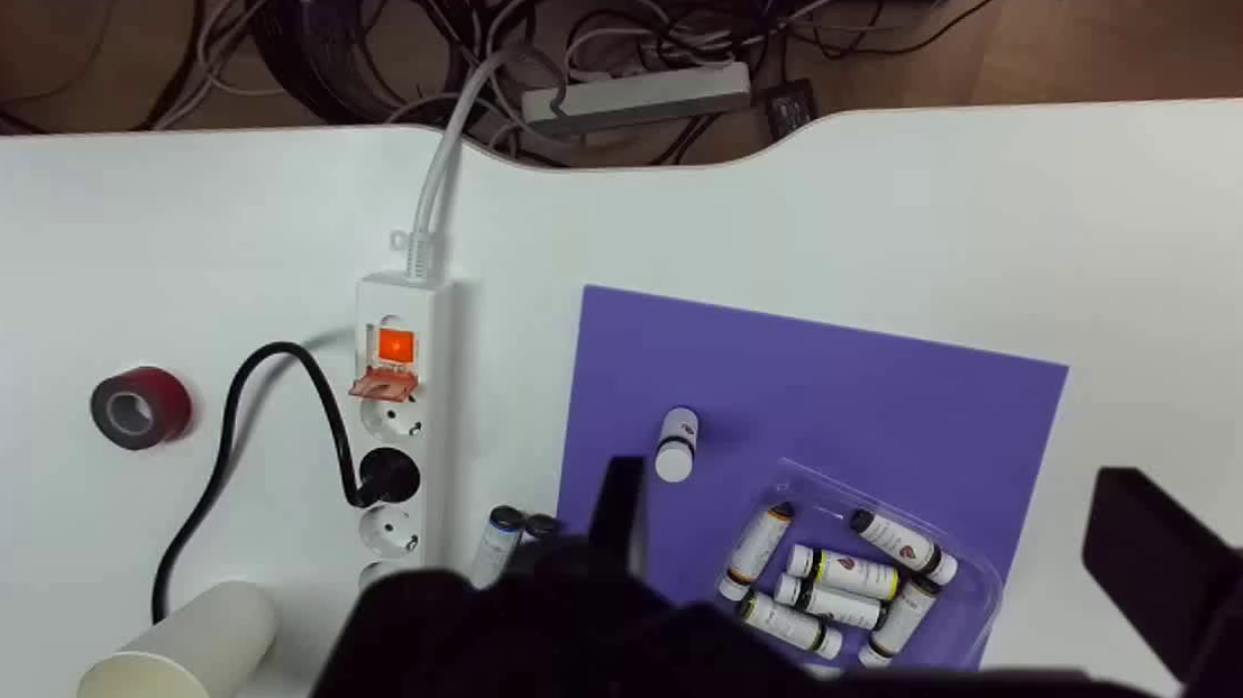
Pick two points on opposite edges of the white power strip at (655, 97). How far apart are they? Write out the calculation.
Real size ≈ 35.5 cm
Edges: (524, 116), (751, 84)
Size in the image = √((751 − 524)² + (116 − 84)²) = 229 px
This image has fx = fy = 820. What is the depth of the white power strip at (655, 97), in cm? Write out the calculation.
Distance from the camera = focal length × real size / size in the image = 820 × 35.5 / 229 = 127.1 cm
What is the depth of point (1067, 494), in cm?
57.6
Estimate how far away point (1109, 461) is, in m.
0.568
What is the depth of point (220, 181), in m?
0.516
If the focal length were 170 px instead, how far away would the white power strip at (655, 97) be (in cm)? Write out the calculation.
Distance from the camera = focal length × real size / size in the image = 170 × 35.5 / 229 = 26.4 cm
